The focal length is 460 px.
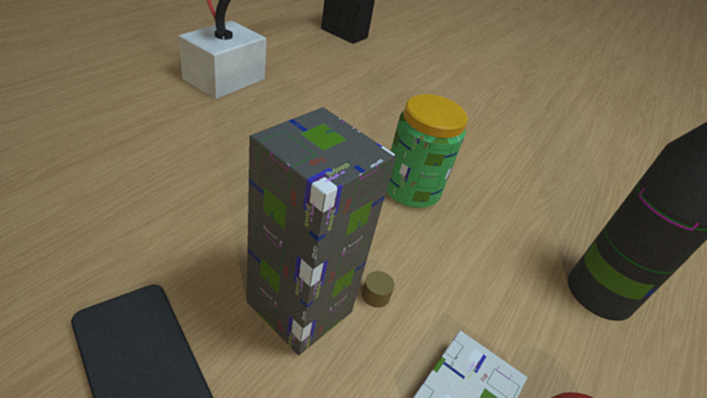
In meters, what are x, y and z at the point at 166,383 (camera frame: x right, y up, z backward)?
(-0.149, -0.146, -0.363)

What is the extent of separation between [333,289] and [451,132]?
234 millimetres

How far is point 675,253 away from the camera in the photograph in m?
0.42

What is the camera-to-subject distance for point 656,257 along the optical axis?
1.422 feet

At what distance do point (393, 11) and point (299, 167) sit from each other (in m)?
0.93

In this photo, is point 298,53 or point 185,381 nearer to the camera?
point 185,381

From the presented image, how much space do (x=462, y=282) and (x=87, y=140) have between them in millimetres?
489

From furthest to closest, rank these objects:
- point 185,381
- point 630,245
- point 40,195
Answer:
point 40,195 > point 630,245 > point 185,381

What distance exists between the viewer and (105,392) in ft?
1.15

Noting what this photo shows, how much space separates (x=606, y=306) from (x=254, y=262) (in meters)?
0.37

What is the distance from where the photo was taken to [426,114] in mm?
515

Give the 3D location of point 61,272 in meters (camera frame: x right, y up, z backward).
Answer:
(-0.275, -0.069, -0.431)

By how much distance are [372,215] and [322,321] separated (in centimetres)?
11.4

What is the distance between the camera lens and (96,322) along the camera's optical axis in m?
0.39

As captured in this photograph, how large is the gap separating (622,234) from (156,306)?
0.45 m

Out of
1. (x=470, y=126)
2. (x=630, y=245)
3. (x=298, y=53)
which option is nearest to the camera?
(x=630, y=245)

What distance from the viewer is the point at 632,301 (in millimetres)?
475

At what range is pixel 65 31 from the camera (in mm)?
772

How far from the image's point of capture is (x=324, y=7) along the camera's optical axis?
924 mm

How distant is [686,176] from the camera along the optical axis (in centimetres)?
38.8

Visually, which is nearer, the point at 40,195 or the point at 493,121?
the point at 40,195

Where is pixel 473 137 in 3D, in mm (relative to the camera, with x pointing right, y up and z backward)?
(194, 98, -735)
